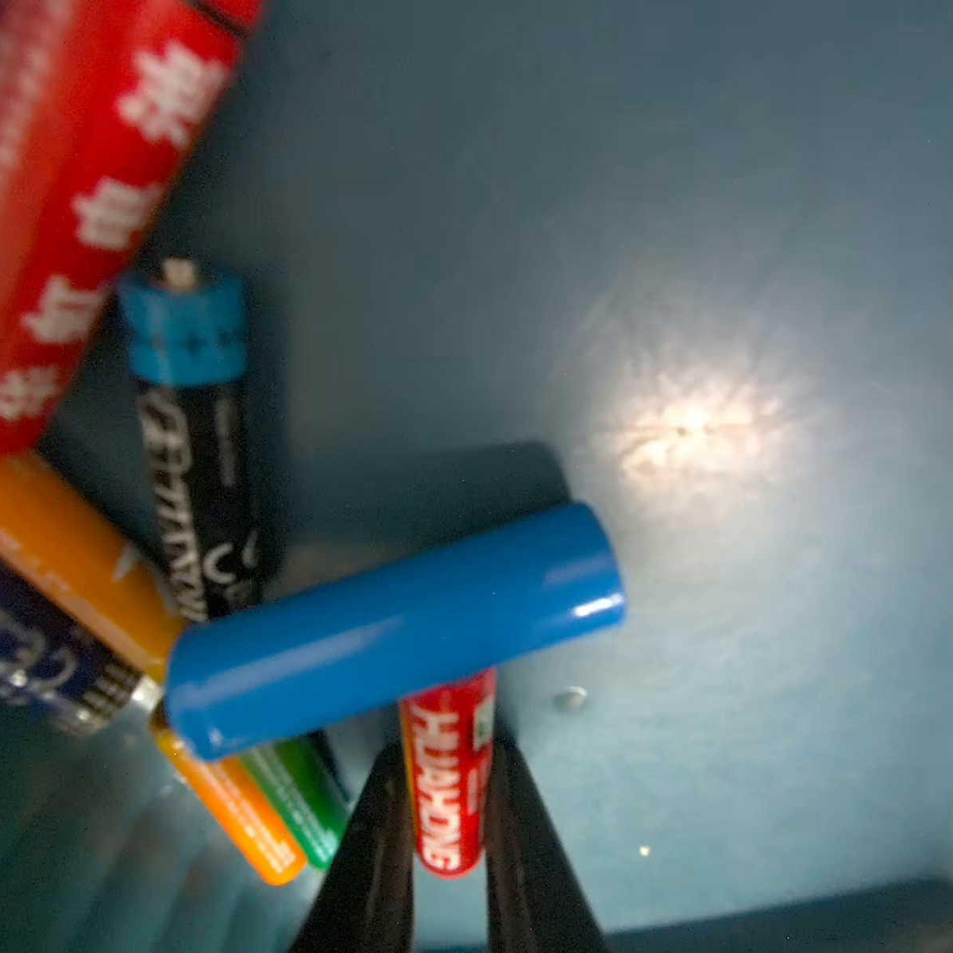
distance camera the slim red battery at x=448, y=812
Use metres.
about 0.084 m
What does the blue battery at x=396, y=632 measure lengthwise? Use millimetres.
about 50 mm
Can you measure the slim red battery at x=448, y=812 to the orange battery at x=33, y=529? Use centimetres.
about 6.9 cm
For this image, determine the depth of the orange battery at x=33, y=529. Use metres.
about 0.061 m
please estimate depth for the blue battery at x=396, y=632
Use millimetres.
about 56 mm
